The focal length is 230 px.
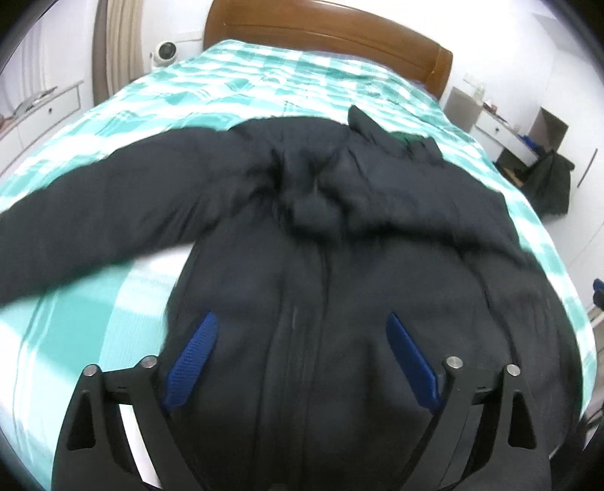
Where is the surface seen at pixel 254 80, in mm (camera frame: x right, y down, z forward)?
(-149, -566, 618)

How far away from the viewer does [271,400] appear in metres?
0.109

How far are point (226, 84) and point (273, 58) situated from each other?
0.683 metres

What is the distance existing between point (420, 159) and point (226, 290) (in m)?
0.394

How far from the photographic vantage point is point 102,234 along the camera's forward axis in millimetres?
137

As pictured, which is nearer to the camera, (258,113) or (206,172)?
(206,172)

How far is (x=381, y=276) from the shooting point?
17.3cm

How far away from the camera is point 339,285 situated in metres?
0.167

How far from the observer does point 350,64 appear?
0.978m

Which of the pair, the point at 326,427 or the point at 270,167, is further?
the point at 270,167

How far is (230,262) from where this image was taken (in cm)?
15.5

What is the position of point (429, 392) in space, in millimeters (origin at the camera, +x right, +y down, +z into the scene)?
(46, 50, 60)

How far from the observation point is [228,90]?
496 mm

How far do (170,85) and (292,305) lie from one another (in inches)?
30.18

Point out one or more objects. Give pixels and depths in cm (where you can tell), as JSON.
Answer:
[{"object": "bed", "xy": [94, 340]}, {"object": "jacket", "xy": [340, 302], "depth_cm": 15.7}]

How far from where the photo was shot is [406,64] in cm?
113.1

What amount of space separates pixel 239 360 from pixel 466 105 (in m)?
2.062

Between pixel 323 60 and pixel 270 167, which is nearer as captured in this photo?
pixel 270 167
